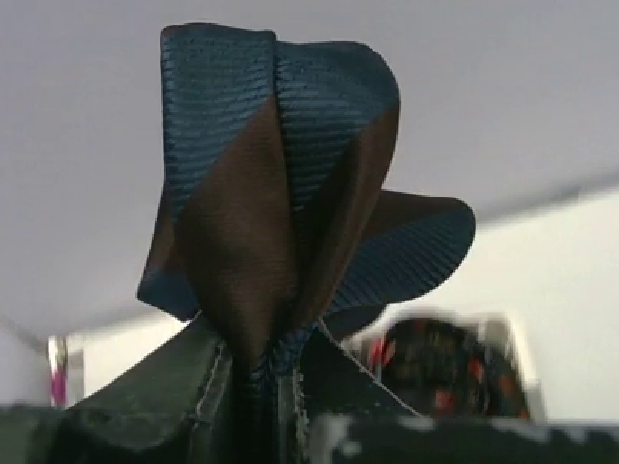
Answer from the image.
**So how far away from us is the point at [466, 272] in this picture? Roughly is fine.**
66 cm or so.

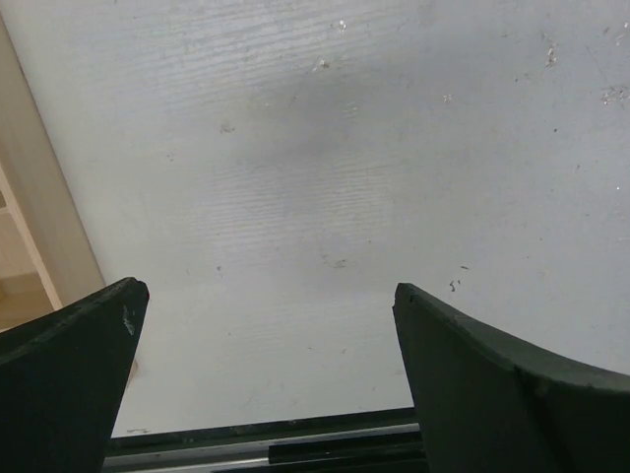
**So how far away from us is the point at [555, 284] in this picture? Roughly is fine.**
32 cm or so.

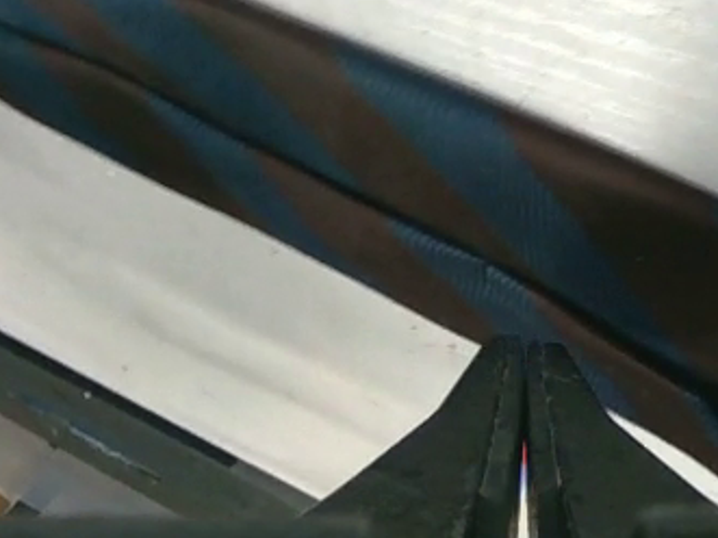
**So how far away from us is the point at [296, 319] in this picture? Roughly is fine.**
24 cm or so.

